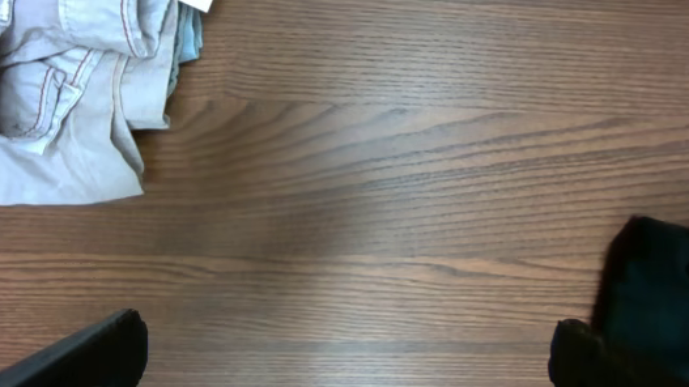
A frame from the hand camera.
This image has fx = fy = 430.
**Question:** What lateral offset do the fingertips have to make up to be aligned with the fabric at <55, 18>? Use a full sentence.
**Answer:** I need to move sideways to line up with the fabric at <55, 18>, and the move is 155 millimeters to the left.

**Question:** How far away along the pointing direction is the fabric at <55, 18> from the gripper fingertips? Use a full sentence.
**Answer:** The approach depth from the fingertips to the fabric at <55, 18> is about 165 millimeters.

**Question:** How far up or down in the gripper frame must the TCP shift to be aligned with the fabric at <55, 18>? Use a full sentence.
**Answer:** Looking through the wrist camera, the vertical separation between the gripper's forward line and the fabric at <55, 18> is 53 millimeters up.

